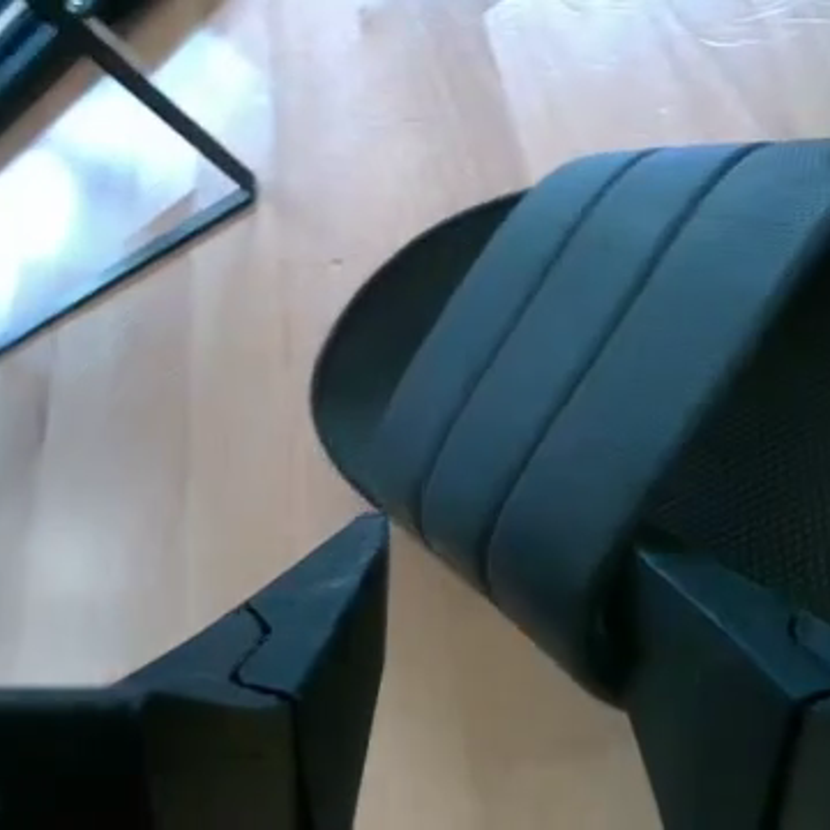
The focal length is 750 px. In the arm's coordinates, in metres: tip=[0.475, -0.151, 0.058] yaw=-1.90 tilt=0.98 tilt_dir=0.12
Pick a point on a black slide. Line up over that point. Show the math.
Black slide: at (729, 353)
Spot straight below the gripper: (502, 553)
Offset right in the picture ≈ 0.038 m
Offset up in the picture ≈ 0.018 m
Picture right, in the arm's axes = (cos(yaw), sin(yaw)) = (cos(-1.90), sin(-1.90)) = (-0.323, -0.946)
Picture up, in the arm's axes = (-sin(yaw), cos(yaw)) = (0.946, -0.323)
Move = offset right × picture right + offset up × picture up = 0.038 × (-0.323, -0.946) + 0.018 × (0.946, -0.323) = (0.005, -0.042) m
New position = tip + move = (0.475, -0.151) + (0.005, -0.042) = (0.480, -0.193) m
Length of the move = √(0.005² + (-0.042)²) = 0.042 m
Lined up before the move (within 0.02 m)? 0.042 ≥ 0.02, so no
